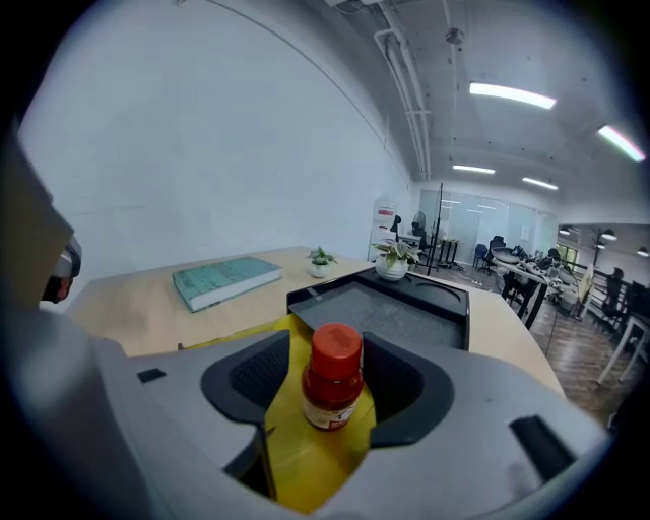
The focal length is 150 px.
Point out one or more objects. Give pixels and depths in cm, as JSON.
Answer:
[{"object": "small bottle", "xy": [332, 378], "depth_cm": 7.8}]

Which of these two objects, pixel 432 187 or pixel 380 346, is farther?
pixel 432 187

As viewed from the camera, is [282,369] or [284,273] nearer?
[282,369]

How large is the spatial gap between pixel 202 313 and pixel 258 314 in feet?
0.375

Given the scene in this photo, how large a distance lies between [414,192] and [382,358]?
5.869 metres

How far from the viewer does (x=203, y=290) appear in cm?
25.7

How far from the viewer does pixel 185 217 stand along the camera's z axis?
462 mm

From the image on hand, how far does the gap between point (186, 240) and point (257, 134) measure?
1.980 ft

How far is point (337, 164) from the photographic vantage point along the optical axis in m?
1.187

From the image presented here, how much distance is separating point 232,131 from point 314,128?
617mm

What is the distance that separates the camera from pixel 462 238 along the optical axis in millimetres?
3882

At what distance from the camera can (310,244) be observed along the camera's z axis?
1.100 meters

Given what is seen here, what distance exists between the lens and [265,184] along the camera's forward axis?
0.725 meters

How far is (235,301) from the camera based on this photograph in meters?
0.301

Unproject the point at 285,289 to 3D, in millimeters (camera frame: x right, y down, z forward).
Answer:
(-102, 85, 382)

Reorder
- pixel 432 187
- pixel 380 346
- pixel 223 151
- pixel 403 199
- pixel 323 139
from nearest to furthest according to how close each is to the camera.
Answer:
pixel 380 346, pixel 223 151, pixel 323 139, pixel 403 199, pixel 432 187

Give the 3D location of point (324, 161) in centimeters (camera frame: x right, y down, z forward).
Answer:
(-0.8, -72.3, 105.5)

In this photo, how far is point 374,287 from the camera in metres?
0.271
